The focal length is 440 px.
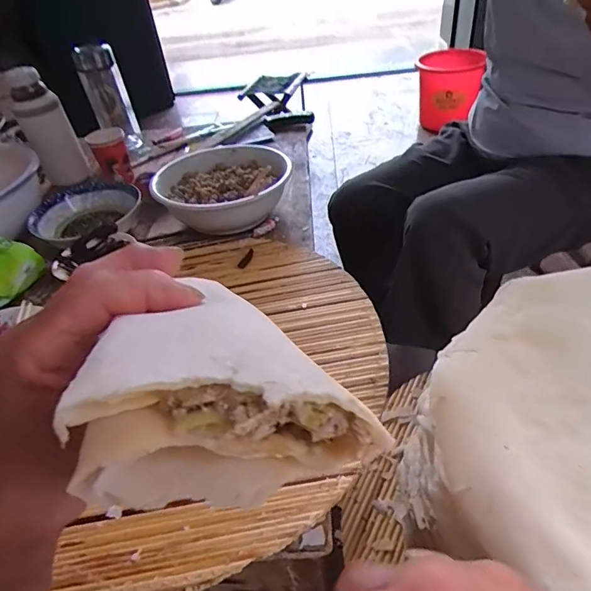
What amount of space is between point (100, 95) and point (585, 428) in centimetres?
116.0

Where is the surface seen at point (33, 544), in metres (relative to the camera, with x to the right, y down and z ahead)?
(-0.102, 0.097, 0.172)

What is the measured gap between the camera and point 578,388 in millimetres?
361

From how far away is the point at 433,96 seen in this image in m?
2.147

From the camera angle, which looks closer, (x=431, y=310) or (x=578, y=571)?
(x=578, y=571)

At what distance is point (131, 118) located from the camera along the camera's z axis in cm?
115.0

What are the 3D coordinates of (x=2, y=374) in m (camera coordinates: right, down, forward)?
(-0.112, 0.030, 0.170)

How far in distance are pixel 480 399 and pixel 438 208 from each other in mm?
395

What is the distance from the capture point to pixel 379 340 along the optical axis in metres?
0.489

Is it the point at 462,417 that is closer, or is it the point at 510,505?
the point at 510,505

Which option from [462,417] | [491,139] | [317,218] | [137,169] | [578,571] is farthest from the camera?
[317,218]

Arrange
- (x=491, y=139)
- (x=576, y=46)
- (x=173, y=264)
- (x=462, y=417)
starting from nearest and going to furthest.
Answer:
(x=173, y=264), (x=462, y=417), (x=576, y=46), (x=491, y=139)

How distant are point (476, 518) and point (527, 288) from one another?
0.763ft

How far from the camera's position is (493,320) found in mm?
423

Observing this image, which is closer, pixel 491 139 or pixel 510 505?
pixel 510 505

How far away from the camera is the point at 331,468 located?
11.3 cm

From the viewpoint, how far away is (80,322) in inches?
6.79

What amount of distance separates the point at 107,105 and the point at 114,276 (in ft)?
3.566

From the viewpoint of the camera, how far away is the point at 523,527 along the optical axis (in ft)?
0.966

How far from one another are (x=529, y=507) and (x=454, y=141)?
83.4 centimetres

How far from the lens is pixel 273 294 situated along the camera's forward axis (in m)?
0.564

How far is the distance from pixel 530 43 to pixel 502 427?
0.790 m

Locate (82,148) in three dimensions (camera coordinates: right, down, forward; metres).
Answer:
(-0.516, -0.356, 1.076)
